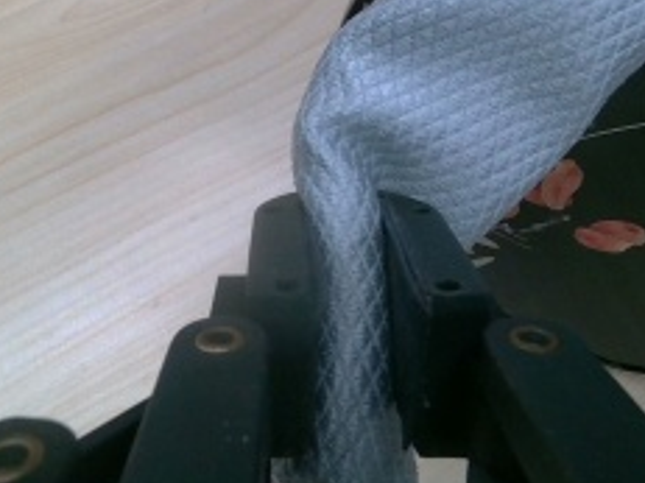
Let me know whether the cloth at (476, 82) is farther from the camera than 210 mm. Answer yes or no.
No
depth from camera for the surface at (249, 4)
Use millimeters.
277
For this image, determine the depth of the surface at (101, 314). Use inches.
9.0
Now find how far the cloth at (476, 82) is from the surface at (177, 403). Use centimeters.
7.1
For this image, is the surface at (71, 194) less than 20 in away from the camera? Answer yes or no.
Yes
